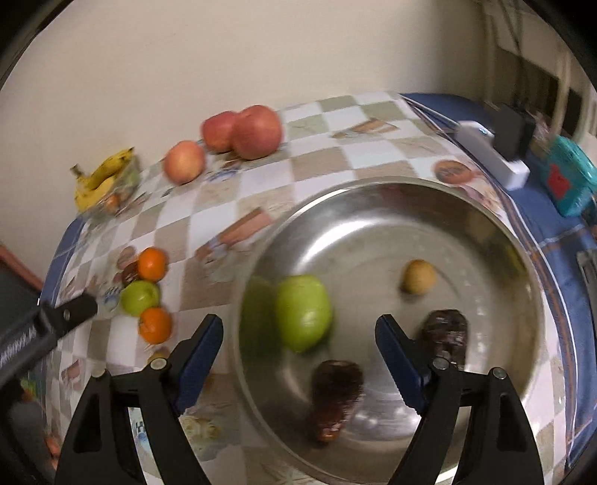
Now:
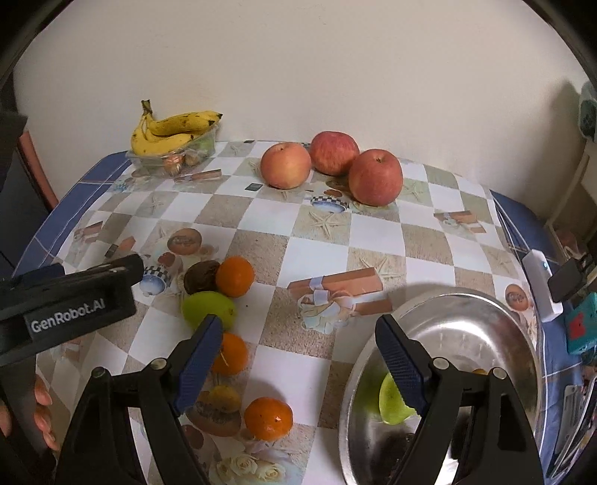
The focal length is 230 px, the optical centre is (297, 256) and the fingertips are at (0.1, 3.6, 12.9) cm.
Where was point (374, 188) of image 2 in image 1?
[250, 141]
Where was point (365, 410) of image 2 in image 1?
[282, 350]
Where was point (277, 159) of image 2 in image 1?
[170, 161]
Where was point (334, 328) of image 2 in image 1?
[234, 273]
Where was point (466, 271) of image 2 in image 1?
[370, 168]
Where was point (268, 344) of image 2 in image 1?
[185, 308]
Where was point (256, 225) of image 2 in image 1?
[168, 219]
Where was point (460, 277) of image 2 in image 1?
[362, 176]
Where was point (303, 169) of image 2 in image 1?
[193, 158]
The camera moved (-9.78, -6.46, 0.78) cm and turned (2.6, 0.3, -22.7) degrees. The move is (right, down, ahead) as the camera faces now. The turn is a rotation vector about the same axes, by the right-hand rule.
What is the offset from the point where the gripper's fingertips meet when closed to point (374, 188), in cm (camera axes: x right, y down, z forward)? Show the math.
Match in image 1: (250, 141)
Lens distortion: too large to triangulate
Depth ~ 26.6 cm
Right of the camera ~ 9.6 cm
Down from the camera ~ -8.4 cm
Offset = (right, down, depth) - fingertips = (9.6, -8.4, 26.6) - (0.1, 3.6, 12.9) = (9.5, -12.0, 13.7) cm
Would the fingertips close on that exact spot? no
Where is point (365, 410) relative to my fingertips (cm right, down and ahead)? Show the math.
Match in image 1: (282, 350)
Lens distortion: too large to triangulate
Depth ~ 14.6 cm
Right of the camera ~ 5.4 cm
Down from the camera ~ 12.2 cm
Offset = (right, down, depth) - fingertips = (5.4, 12.2, 14.6) - (0.1, 3.6, 12.9) = (5.3, 8.6, 1.7) cm
Would the fingertips close on that exact spot? no
